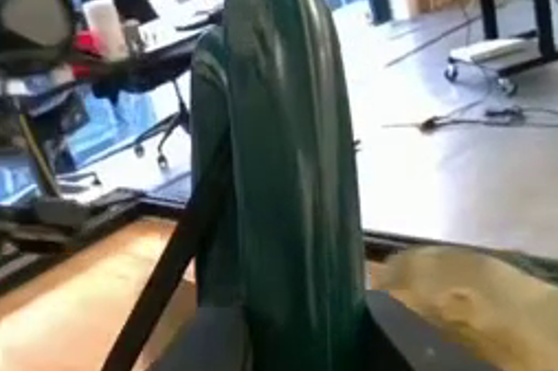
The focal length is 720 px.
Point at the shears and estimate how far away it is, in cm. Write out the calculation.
Position in the image: (288, 336)
Edges: (241, 275), (364, 266)
Size in the image = sqrt((364 - 241)^2 + (275 - 266)^2) = 123 px
Physical size: about 1.6 cm
Distance = focal length * physical size / size in the image = 720 * 1.6 / 123 = 9.4 cm
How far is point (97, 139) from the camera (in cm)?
390.5
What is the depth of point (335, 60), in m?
0.094
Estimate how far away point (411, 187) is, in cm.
280.8
